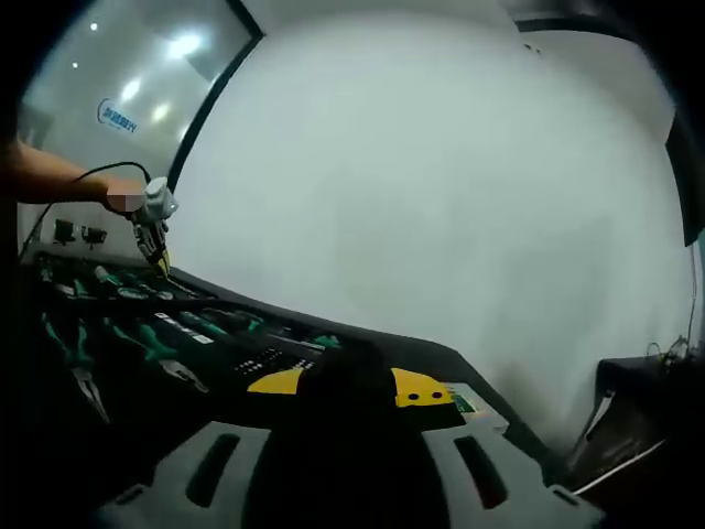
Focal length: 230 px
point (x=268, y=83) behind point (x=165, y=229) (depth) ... 405 mm
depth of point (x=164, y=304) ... 250 mm
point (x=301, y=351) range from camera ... 260 mm
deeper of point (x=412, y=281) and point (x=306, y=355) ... point (x=412, y=281)
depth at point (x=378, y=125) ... 652 mm
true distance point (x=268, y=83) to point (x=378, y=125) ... 616 mm
